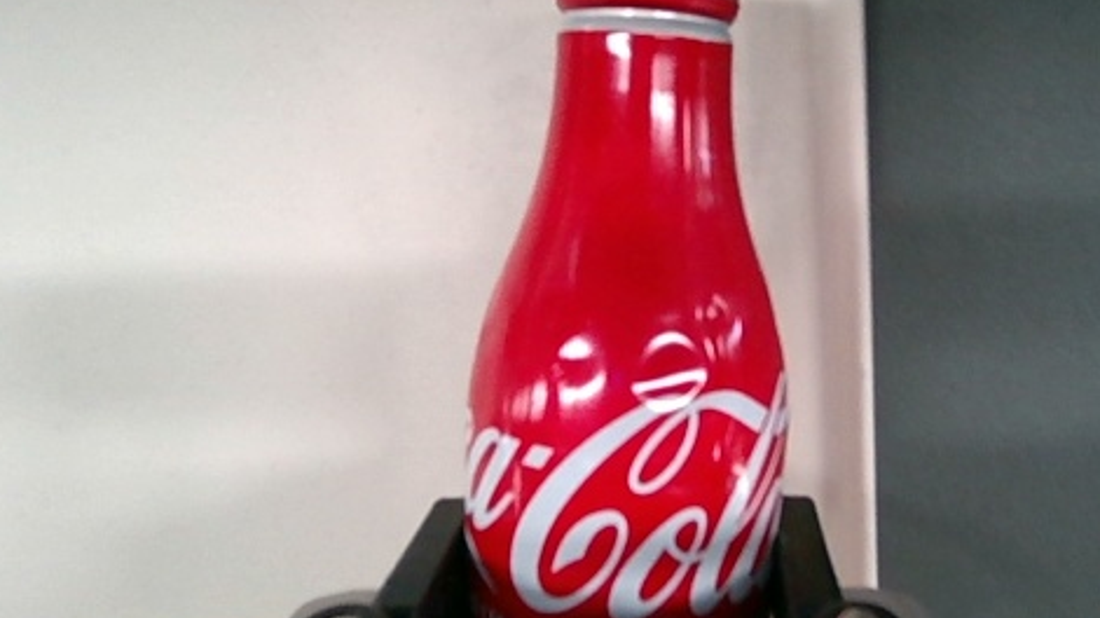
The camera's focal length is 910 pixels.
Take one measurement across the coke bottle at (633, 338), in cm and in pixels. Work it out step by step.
Physical size ≈ 4.2 cm
Endpoints: (482, 333), (780, 344)
Size in pixels = √((780 - 482)² + (344 - 333)²) = 298 px
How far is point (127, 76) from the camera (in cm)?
20.5
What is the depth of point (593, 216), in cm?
12.0
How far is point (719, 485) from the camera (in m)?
0.119
